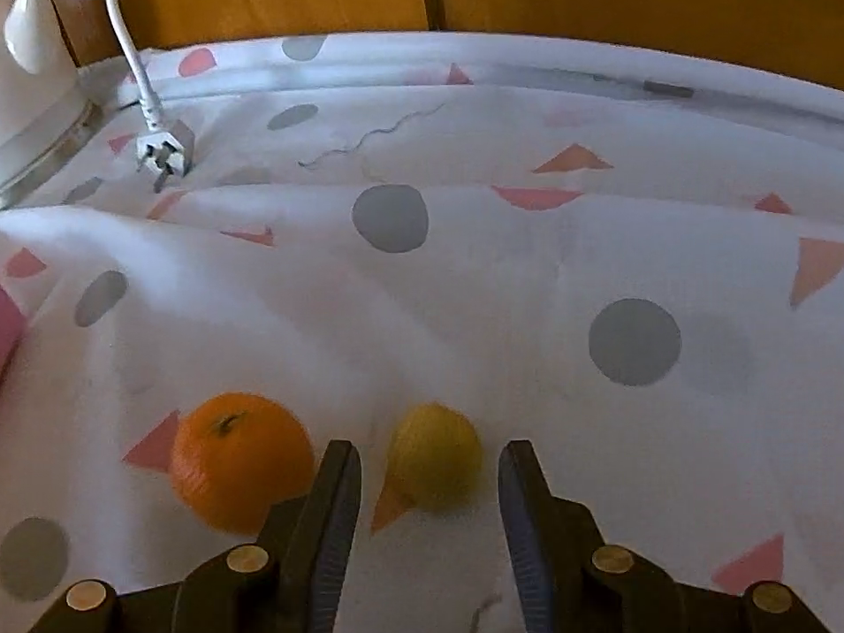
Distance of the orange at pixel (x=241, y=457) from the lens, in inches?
4.8 in
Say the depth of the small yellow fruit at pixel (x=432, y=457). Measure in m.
0.134 m
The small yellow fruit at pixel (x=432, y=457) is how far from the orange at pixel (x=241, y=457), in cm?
4.7 cm
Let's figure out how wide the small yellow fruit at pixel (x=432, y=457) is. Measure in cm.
2.5 cm
